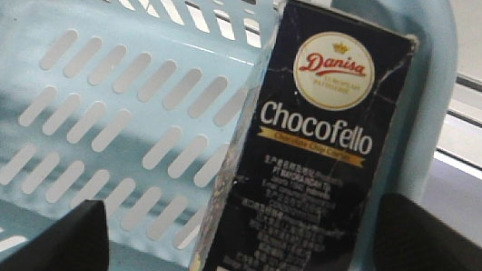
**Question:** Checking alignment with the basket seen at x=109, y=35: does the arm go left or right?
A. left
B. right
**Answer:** A. left

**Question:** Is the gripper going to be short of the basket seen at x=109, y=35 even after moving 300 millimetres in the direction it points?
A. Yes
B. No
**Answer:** B. No

